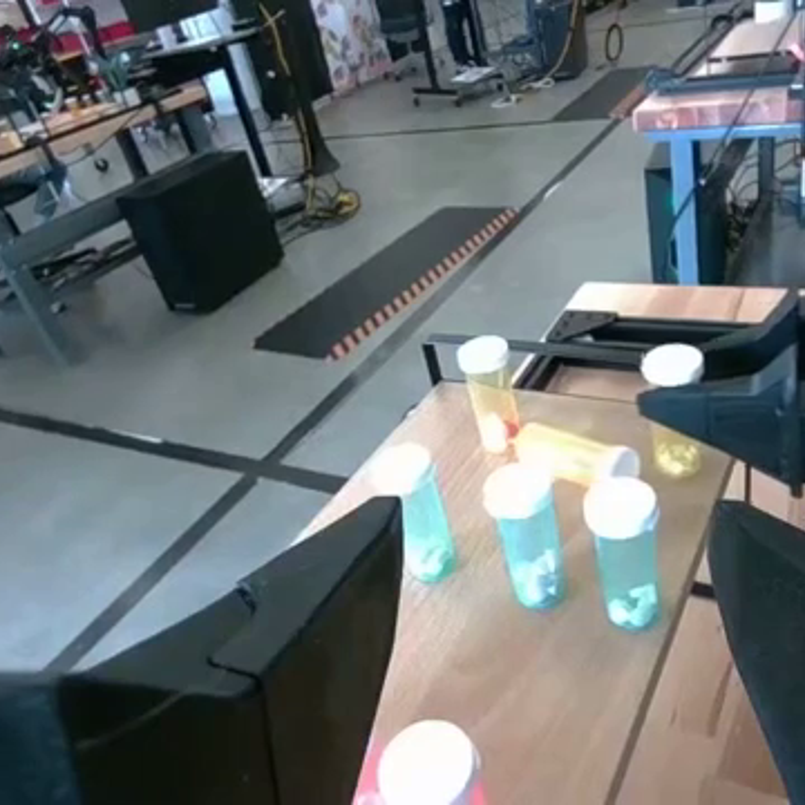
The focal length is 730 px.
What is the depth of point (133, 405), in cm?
263.5
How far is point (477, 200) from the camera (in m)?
3.879
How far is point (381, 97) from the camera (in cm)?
633.7
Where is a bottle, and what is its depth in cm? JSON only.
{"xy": [484, 356], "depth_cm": 38.1}
